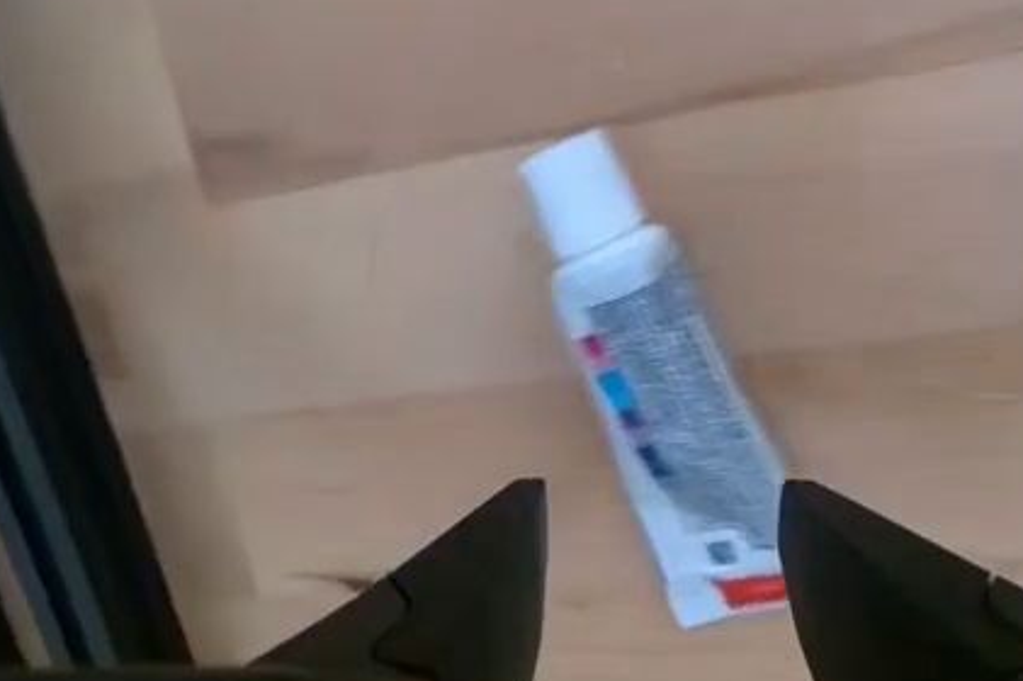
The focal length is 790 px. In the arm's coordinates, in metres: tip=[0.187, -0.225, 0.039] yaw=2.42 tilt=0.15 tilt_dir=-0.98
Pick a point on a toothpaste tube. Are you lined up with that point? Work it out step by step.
Toothpaste tube: pixel (650, 383)
Where the gripper would land: (682, 420)
Error right in the picture ≈ -0.007 m
Error up in the picture ≈ 0.008 m
Picture right, in the arm's axes = (cos(yaw), sin(yaw)) = (cos(2.42), sin(2.42)) = (-0.751, 0.661)
Picture up, in the arm's axes = (-sin(yaw), cos(yaw)) = (-0.661, -0.751)
Move = error right * picture right + error up * picture up = -0.007 * (-0.751, 0.661) + 0.008 * (-0.661, -0.751) = (0.000, -0.011) m
Goal = tip + move = (0.187, -0.225) + (0.000, -0.011) = (0.187, -0.236) m
Length of the move = sqrt(0.000^2 + (-0.011)^2) = 0.011 m
Lined up (within 0.02 m)? 0.011 < 0.02, so yes
